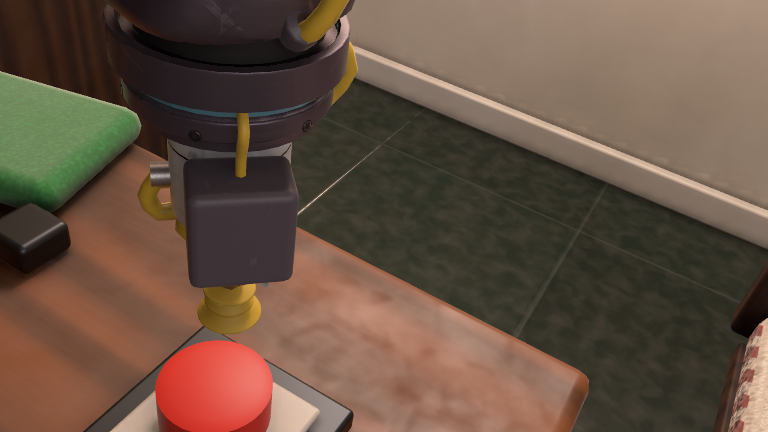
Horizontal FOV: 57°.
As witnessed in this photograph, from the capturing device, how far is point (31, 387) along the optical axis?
1.204ft

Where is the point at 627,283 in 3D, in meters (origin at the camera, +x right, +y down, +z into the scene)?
(0.592, 0.164, 1.734)

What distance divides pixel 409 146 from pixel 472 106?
9.81 inches

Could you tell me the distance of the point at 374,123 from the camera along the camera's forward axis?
214.0 centimetres

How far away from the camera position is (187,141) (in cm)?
20.2

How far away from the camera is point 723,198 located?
1.91 m

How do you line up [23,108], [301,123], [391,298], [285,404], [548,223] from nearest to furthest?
1. [301,123]
2. [285,404]
3. [391,298]
4. [23,108]
5. [548,223]

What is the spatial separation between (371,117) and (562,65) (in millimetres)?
576

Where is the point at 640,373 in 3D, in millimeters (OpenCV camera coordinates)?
(544, 334, 1513)

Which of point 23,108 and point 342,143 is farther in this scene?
point 342,143

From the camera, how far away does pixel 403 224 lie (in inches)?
70.39

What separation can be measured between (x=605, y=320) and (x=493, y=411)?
51.60 inches

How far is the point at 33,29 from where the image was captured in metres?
1.29

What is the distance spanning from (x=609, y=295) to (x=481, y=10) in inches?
34.69

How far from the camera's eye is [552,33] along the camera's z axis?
6.420 feet

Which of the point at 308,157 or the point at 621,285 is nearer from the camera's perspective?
the point at 621,285

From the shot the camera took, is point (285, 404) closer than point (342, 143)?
Yes

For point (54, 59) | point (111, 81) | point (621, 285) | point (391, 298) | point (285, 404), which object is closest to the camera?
point (285, 404)

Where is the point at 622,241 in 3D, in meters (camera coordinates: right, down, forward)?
(0.622, 0.067, 1.862)

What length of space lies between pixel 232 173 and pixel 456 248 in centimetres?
155.6

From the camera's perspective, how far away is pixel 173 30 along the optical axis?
17.3 centimetres

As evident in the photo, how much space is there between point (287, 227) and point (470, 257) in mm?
1537

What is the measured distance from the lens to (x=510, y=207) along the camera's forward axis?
1908 millimetres
